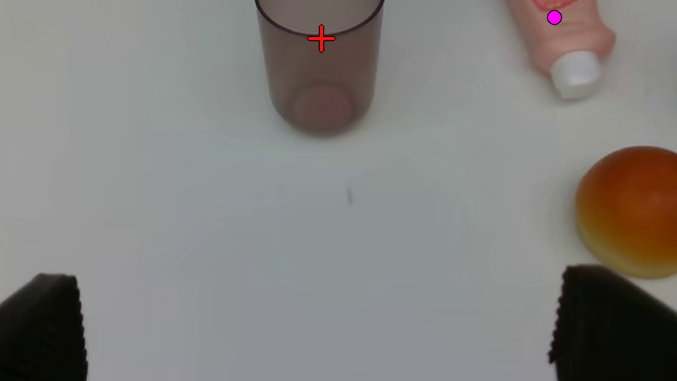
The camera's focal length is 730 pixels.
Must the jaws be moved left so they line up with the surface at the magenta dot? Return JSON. {"estimate": false}
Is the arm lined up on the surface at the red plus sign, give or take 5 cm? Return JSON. {"estimate": true}
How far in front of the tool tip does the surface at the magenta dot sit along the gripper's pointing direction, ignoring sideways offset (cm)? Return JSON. {"estimate_cm": 32.8}
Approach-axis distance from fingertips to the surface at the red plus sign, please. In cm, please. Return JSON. {"estimate_cm": 24.1}
